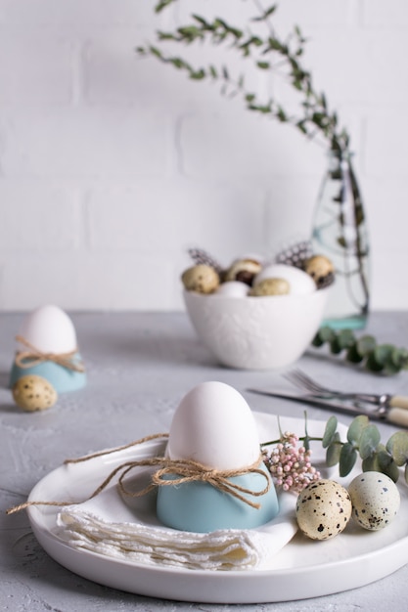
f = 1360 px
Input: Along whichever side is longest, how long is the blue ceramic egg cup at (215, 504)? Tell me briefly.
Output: About 62 mm, I think.
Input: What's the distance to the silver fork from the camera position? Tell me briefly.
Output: Somewhere near 964 mm.
